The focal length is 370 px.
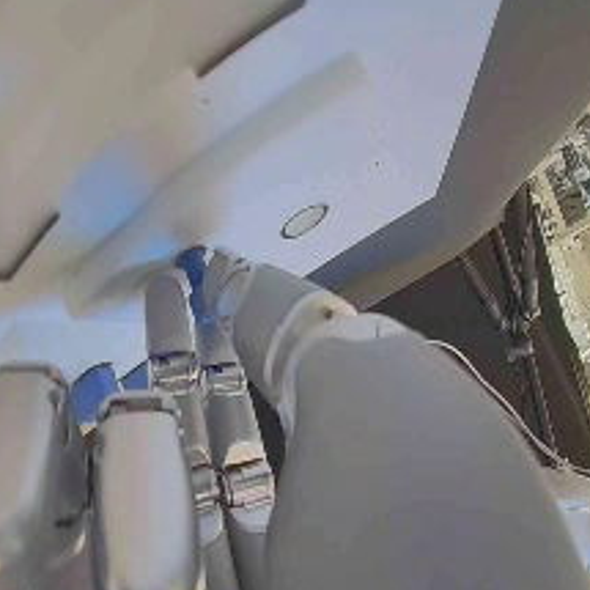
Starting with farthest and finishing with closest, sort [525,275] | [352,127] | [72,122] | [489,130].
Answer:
1. [525,275]
2. [489,130]
3. [352,127]
4. [72,122]

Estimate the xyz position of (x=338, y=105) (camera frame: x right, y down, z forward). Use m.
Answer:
(0.013, -0.046, 0.108)

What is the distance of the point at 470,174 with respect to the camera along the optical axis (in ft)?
0.794

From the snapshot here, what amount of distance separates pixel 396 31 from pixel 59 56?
0.082 m

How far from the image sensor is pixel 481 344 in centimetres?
65.0

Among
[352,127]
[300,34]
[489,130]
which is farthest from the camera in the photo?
[489,130]

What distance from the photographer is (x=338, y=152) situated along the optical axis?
5.24 inches

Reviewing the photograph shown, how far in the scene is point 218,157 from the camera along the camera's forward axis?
3.83 inches

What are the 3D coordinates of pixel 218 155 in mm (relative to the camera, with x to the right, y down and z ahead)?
(-20, -30, 96)

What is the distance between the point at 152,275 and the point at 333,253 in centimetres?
14.0

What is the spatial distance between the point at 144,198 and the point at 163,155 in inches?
0.53

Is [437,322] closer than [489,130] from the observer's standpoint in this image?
No

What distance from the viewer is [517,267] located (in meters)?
0.642

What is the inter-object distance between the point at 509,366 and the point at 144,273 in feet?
2.279

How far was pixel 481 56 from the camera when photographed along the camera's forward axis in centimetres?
11.7

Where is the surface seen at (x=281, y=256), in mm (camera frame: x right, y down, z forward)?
(-7, -15, 188)

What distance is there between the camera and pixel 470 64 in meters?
0.119

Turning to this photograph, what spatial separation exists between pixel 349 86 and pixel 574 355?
163.6 centimetres

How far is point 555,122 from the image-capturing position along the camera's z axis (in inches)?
8.71

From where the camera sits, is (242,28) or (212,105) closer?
(242,28)

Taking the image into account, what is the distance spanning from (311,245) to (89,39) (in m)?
0.166

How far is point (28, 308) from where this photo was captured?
10.2cm

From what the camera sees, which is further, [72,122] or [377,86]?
[377,86]
